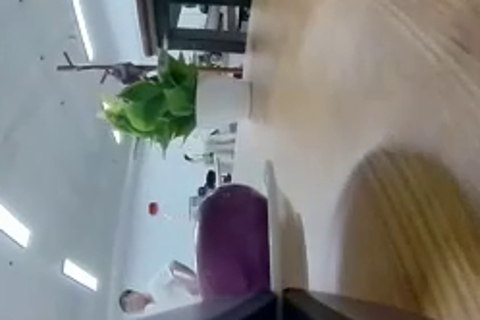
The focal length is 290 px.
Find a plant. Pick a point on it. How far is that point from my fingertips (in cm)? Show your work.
Where the fingertips would meet: at (260, 288), depth ≈ 10.7 cm
Plant: at (155, 108), depth ≈ 44.7 cm
Forward = object depth - fingertip depth = 44.7 - 10.7 = 34.0 cm
Right of the fingertips ≈ -19.1 cm
Down from the fingertips ≈ -12.2 cm
Straight-line distance = √(forward² + right² + down²) = √(34.0² + (-19.1)² + (-12.2)²) = 40.9 cm
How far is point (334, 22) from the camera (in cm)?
17.0
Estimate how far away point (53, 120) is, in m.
4.145
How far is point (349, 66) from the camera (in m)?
0.152
